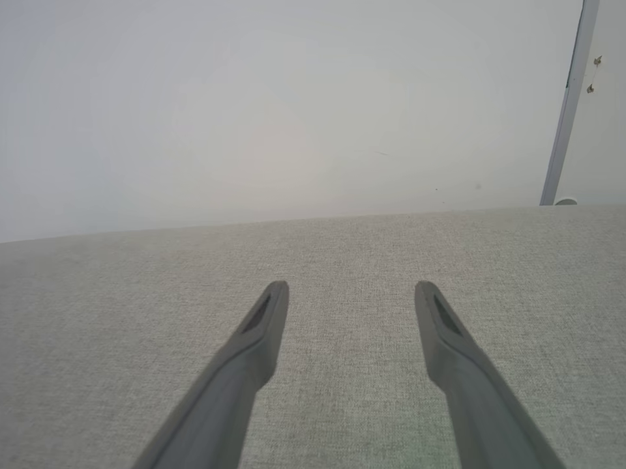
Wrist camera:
I'd like the distance from the camera to the thin pole at (x=566, y=131).
A) 0.44 m
B) 0.21 m
A)
How far does the camera sit from point (x=314, y=316)?
A) 0.08 m
B) 0.13 m
C) 0.21 m
D) 0.34 m
C)
Say the depth of point (x=548, y=260).
A) 0.54 m
B) 0.23 m
C) 0.35 m
D) 0.84 m
B)
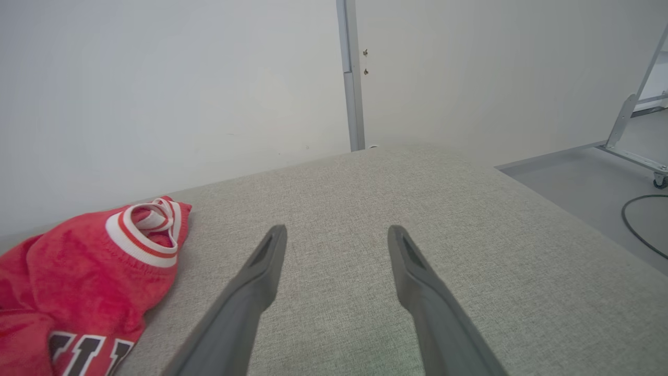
I'd like the distance from the camera to the pale wall at (x=156, y=78).
A) 0.76 m
B) 0.42 m
B)
How far does the camera sit from point (x=77, y=174)?
A) 0.45 m
B) 0.23 m
C) 0.11 m
D) 0.92 m
A)
Say the depth of point (x=428, y=56).
A) 0.58 m
B) 0.31 m
C) 1.96 m
D) 1.06 m
A)
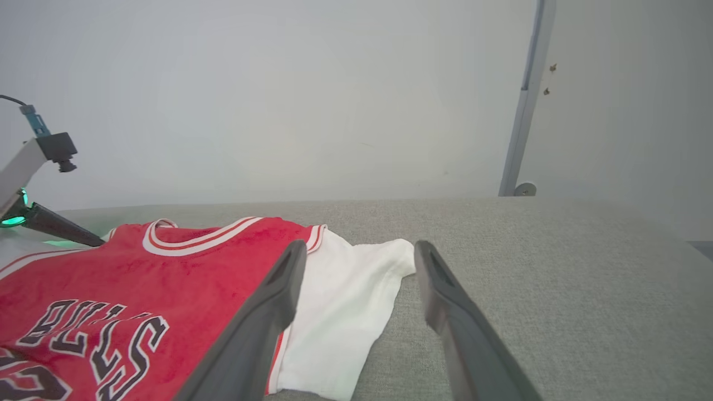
I'd like the distance from the camera to point (x=104, y=89).
A) 0.47 m
B) 0.27 m
A)
How far does the camera sit from the pale wall at (x=335, y=100)?
A) 0.45 m
B) 0.90 m
C) 1.28 m
D) 0.63 m
A)
Say the depth of the grey vertical post at (x=526, y=112).
A) 0.46 m
B) 0.24 m
A)
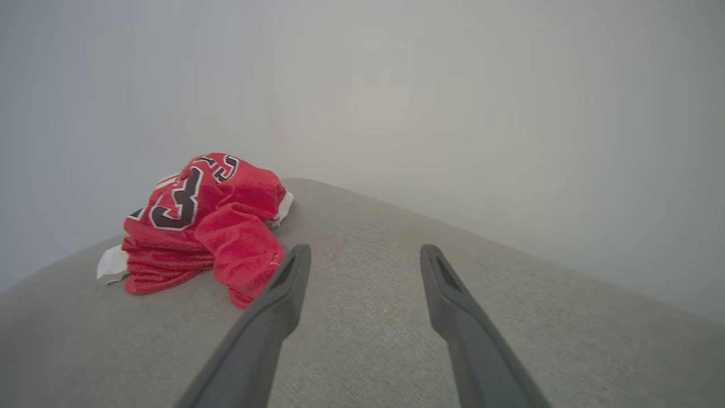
I'd like the distance from the camera to point (x=212, y=85).
A) 0.82 m
B) 1.58 m
A)
How far does the camera sit from the garment at (x=210, y=227)?
A) 0.13 m
B) 0.28 m
C) 0.06 m
D) 0.58 m
B)
Say the depth of point (x=240, y=344).
A) 0.13 m
B) 0.07 m
C) 0.25 m
B)
